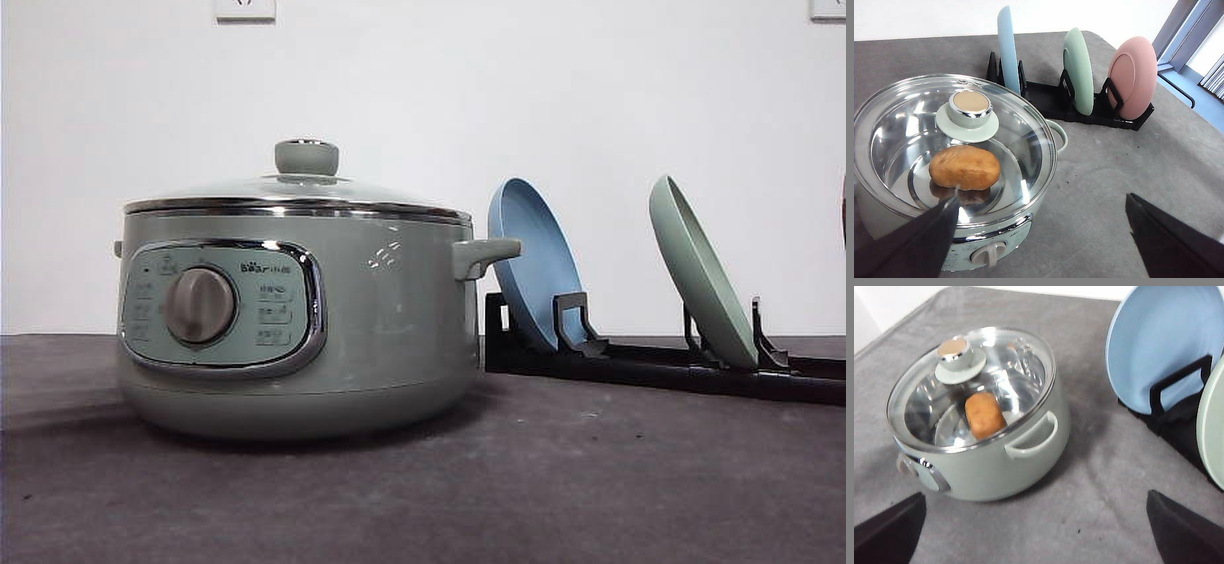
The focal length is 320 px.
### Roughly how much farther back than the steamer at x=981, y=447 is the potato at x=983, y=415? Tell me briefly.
Estimated 3.6 in.

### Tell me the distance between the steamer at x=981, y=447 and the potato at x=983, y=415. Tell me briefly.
Roughly 3.9 in in a straight line.

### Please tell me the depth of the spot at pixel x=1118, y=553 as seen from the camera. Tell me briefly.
Roughly 14.9 in.

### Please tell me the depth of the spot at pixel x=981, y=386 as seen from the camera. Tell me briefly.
Around 20.0 in.

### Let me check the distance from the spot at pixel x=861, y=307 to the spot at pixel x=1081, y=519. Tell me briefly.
Roughly 59.1 in.

